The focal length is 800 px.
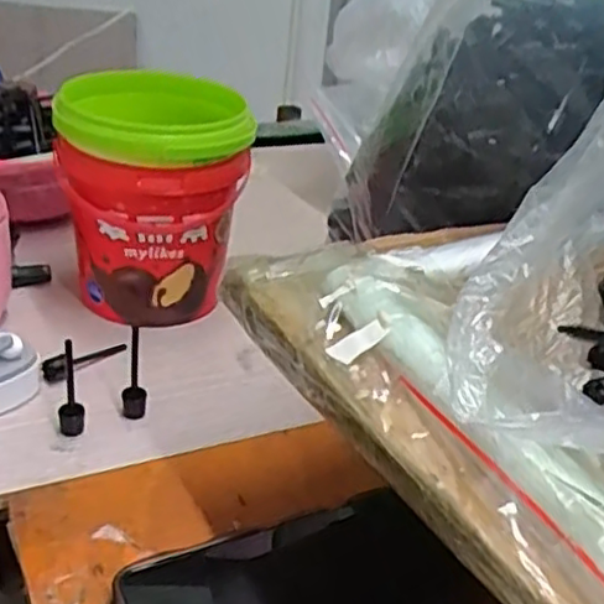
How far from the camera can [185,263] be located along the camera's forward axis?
56.2cm

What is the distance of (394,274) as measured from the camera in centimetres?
36.0

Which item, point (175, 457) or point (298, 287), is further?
point (175, 457)

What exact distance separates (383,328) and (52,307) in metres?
0.357

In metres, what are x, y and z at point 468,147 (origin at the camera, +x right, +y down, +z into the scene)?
(0.095, -0.088, 0.456)

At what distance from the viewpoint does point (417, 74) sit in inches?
18.32

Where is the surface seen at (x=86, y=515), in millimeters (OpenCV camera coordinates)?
(-113, 112, 415)

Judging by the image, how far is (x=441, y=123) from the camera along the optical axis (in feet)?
1.483

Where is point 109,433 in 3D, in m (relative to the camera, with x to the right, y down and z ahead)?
(-0.117, 0.080, 0.482)

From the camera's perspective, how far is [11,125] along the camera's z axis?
0.667 metres

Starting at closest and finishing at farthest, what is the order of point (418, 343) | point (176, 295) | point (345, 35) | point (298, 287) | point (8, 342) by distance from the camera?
point (418, 343) → point (298, 287) → point (8, 342) → point (176, 295) → point (345, 35)

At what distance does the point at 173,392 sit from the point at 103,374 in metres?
0.055

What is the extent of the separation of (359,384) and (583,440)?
98 mm

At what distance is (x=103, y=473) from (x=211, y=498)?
2.50 inches

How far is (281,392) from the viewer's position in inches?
20.75

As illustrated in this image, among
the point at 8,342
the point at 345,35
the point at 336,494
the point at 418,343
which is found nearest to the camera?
the point at 418,343

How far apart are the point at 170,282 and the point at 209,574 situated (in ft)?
0.798

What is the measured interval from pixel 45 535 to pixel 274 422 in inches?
6.18

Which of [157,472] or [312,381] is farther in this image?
[157,472]

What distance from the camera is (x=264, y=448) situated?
47.4cm

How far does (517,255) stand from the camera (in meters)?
0.247

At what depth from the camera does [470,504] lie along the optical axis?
0.253 m

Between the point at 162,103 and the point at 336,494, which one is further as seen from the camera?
the point at 162,103
